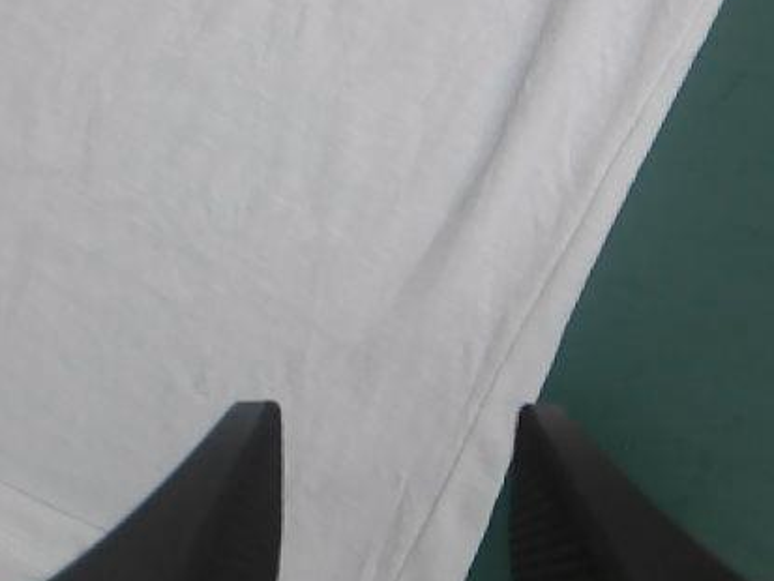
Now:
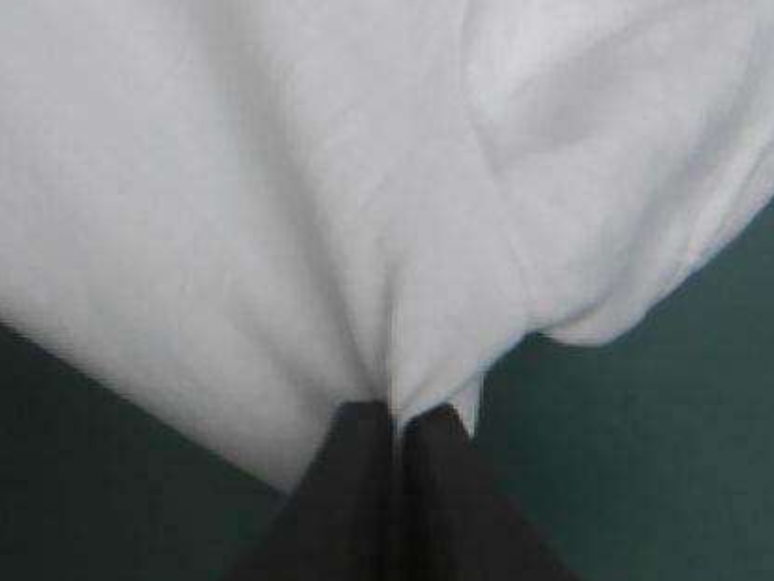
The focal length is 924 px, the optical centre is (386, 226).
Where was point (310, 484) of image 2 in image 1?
on the gripper
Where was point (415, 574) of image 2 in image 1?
on the gripper
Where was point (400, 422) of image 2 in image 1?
on the gripper
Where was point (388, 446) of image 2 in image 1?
on the gripper
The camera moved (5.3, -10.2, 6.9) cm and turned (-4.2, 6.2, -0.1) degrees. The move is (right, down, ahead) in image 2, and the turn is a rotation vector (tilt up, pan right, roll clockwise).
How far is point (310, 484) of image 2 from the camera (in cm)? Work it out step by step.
Same point in image 1: it moves with the camera, so can't triangulate
Depth by eye ≈ 9.5 cm
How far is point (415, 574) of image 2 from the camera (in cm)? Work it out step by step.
Same point in image 1: it moves with the camera, so can't triangulate
Depth by eye ≈ 9.8 cm
